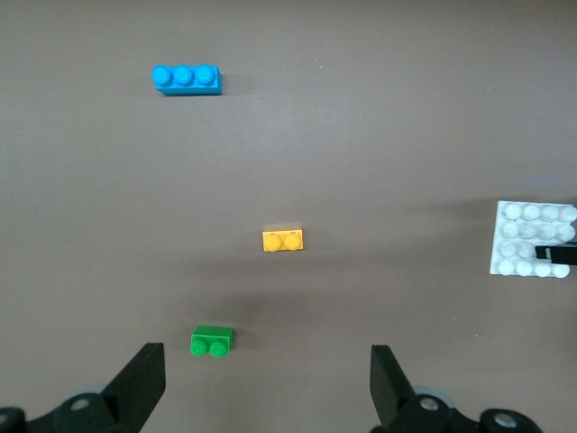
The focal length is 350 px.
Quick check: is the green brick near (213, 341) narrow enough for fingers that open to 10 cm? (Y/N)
Y
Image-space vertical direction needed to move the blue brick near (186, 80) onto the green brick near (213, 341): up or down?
down
